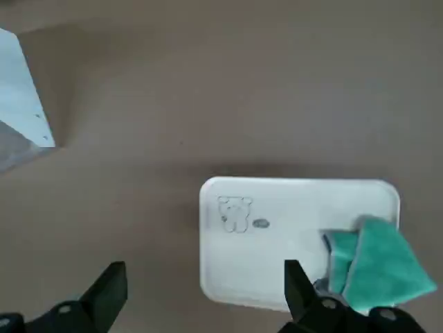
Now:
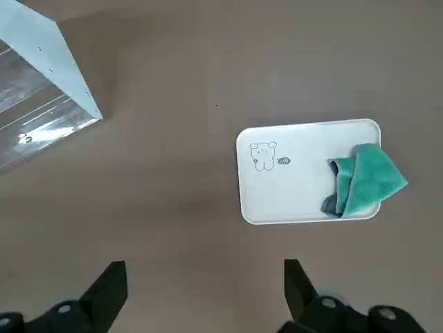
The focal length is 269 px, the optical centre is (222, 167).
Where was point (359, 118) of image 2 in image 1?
[369, 179]
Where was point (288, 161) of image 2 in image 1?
[266, 224]
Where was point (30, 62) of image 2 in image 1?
out of view
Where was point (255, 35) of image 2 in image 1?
[234, 59]
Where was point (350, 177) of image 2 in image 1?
[349, 261]
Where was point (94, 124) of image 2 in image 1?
[43, 152]
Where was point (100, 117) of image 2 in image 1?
[51, 144]
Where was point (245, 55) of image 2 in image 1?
[220, 83]
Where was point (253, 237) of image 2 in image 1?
[215, 316]
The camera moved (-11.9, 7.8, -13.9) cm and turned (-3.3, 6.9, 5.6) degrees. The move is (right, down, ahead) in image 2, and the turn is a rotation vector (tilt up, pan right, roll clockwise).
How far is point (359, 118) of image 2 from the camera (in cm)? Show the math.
Match in image 1: (369, 179)
Lens distortion: small
Without the rotation = (369, 179) rotated by (3.3, -6.9, -5.6) degrees = (329, 151)
Shift in y = 151 - 118 = 33 px
Pixels from centre = 151 - 167 = -16 px
Depth = (focal length * move down - pixels from centre * move ahead) / shift = (269 * 7.8 - (-16) * (-13.9)) / 33 = (2098.2 - 222.4) / 33 = 1875.8 / 33 = 56.8 cm
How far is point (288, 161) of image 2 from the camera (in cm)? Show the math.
Match in image 1: (266, 224)
Lens distortion: small
Without the rotation = (266, 224) rotated by (3.3, -6.9, -5.6) degrees = (237, 204)
Shift in x = 237 - 288 = -51 px
Pixels from centre = 237 - 222 = 15 px
Depth = (focal length * move right - pixels from centre * move ahead) / shift = (269 * (-11.9) - 15 * (-13.9)) / (-51) = (-3201.1 - (-208.5)) / (-51) = -2992.6 / (-51) = 58.7 cm
